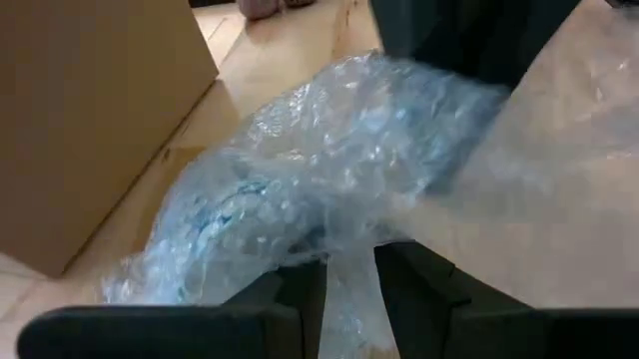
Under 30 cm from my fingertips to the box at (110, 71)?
yes
